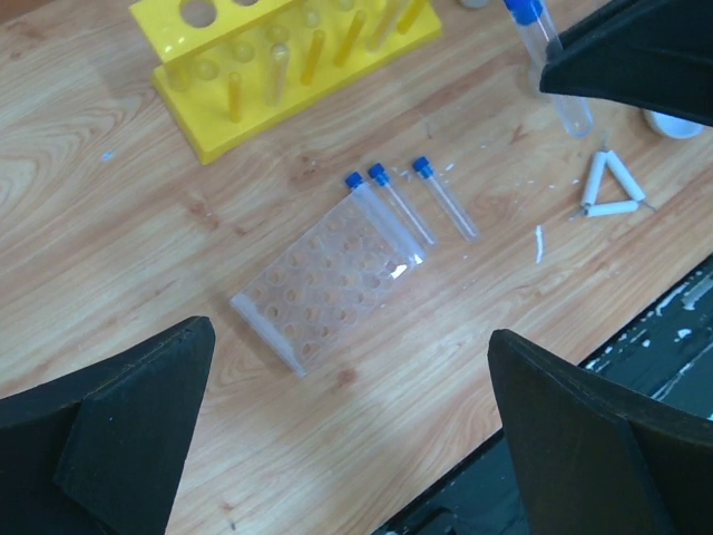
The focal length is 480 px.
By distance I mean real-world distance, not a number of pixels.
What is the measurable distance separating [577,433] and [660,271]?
1.468 feet

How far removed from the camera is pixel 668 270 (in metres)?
0.463

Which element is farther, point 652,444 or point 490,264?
point 490,264

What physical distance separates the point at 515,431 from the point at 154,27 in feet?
0.948

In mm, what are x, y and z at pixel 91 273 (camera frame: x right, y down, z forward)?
(-192, 4, 345)

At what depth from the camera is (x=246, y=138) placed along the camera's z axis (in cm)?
37.6

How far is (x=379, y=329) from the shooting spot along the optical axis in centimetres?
39.3

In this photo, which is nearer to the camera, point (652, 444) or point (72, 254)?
point (652, 444)

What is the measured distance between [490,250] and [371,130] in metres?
0.145

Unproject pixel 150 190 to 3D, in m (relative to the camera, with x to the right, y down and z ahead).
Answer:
(-0.154, -0.058, 0.358)

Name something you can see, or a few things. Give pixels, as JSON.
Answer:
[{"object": "clear well plate", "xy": [325, 278]}]

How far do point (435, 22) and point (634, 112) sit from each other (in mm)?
219

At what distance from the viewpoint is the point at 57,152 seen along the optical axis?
0.345 metres

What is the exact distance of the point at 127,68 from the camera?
361 millimetres

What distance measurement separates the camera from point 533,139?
1.437 feet

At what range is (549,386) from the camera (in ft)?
0.335

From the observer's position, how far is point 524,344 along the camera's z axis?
0.125m

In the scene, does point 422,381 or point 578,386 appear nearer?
point 578,386
